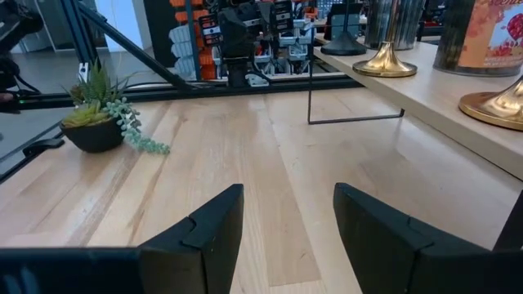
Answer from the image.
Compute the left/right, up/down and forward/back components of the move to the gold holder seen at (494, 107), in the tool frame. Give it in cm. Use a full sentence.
The TCP reaches the gold holder seen at (494, 107) after a tool-frame translation of 14cm right, 2cm up and 7cm forward.
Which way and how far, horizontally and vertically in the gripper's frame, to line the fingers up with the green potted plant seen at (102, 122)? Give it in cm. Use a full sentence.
The alignment correction needed for the green potted plant seen at (102, 122) in the gripper's own frame is 28cm left and 5cm down.
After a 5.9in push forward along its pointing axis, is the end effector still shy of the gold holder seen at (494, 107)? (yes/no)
No.
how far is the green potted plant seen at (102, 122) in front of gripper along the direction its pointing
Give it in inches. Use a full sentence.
Along the tool axis, the green potted plant seen at (102, 122) sits beyond the tool tip by 13in.
